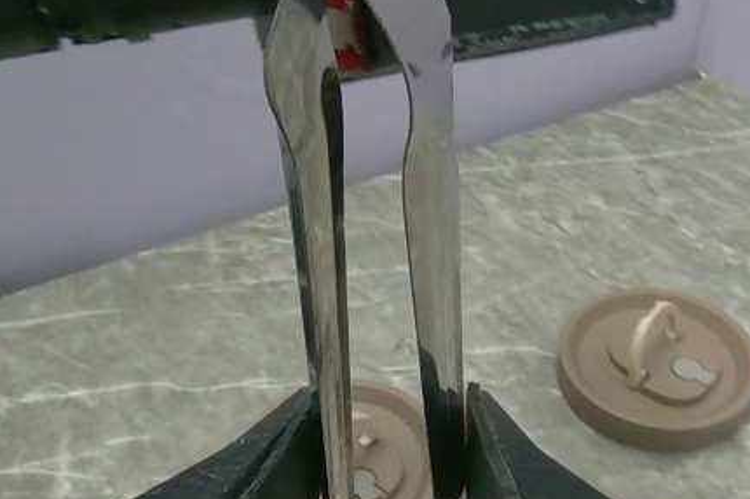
(1) For a person standing where the camera is and facing the same way, which hand, right or left, is farther from the beige round lid at (660, 372)?
Solution: left
(2) Which half of the photo, right or left, would you crop off to get rid of the beige round lid at (660, 372)?
Solution: right
